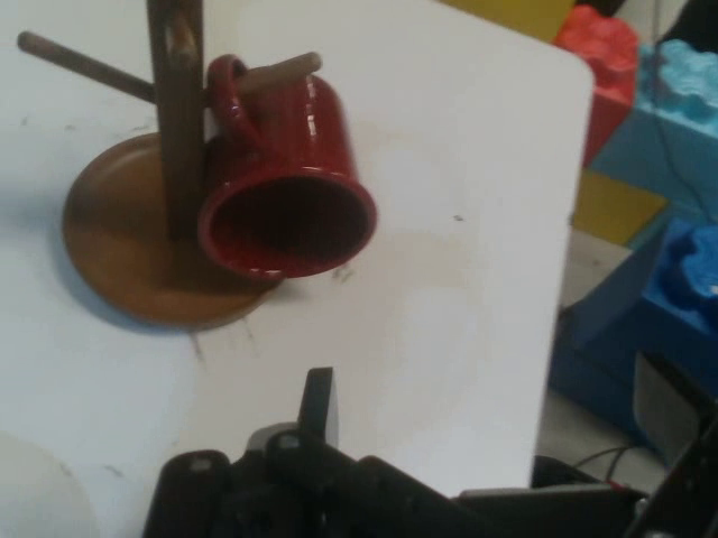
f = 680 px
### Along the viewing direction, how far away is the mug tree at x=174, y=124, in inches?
13.4

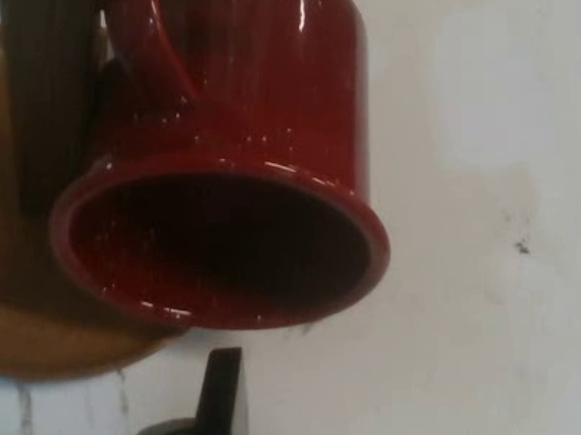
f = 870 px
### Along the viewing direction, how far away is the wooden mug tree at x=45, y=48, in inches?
8.9

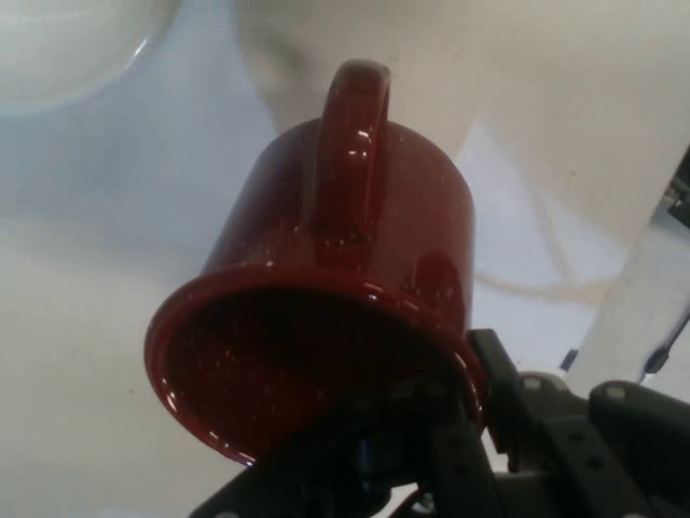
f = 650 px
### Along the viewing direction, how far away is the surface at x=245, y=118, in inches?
10.6

